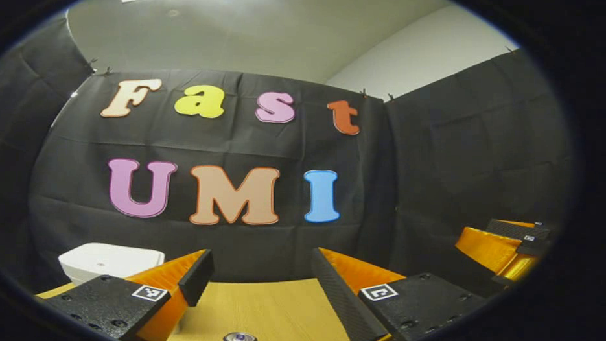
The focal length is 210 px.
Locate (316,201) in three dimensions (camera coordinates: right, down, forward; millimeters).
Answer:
(60, 146, 850)

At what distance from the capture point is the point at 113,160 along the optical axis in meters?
0.568

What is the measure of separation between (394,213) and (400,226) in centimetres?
8.5

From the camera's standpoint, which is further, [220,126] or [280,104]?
[280,104]

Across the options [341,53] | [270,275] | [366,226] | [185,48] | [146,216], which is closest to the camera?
[146,216]

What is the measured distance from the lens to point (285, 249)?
30.99 inches

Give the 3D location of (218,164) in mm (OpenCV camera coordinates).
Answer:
(-331, -27, 749)

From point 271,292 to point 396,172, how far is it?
0.868m

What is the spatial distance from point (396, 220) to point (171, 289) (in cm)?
104.7

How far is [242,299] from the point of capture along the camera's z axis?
57.7 centimetres

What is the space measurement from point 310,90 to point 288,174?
57.4cm

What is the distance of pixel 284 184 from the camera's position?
2.706 feet

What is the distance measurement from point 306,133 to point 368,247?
67.3 cm

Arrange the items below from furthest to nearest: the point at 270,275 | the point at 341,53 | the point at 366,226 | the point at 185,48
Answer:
1. the point at 341,53
2. the point at 185,48
3. the point at 366,226
4. the point at 270,275

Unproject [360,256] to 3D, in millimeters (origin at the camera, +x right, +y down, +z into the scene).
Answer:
(289, 452, 864)

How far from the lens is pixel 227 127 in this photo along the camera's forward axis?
0.821m

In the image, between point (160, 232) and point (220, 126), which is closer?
point (160, 232)

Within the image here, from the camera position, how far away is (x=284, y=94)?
980mm

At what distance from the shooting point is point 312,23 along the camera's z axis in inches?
61.59

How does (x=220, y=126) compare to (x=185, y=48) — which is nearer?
(x=220, y=126)

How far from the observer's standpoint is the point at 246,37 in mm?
1656

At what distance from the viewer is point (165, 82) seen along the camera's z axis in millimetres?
763

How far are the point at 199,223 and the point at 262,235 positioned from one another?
25.5cm
